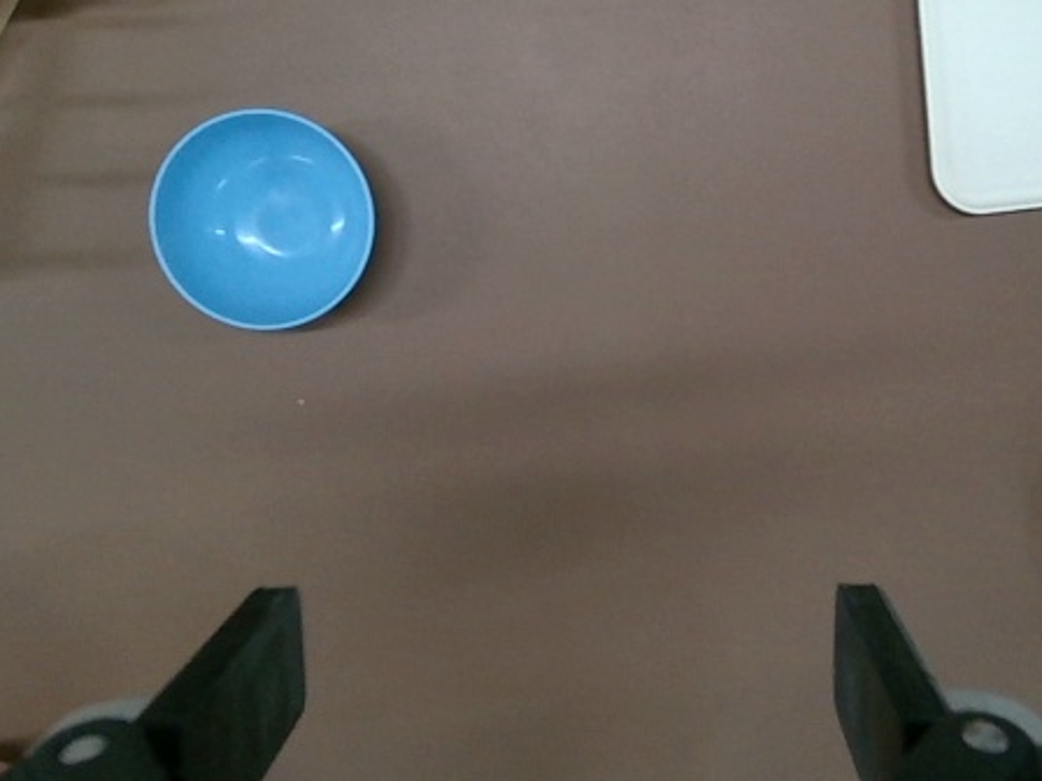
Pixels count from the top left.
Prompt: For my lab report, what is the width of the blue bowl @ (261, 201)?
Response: ~134 mm

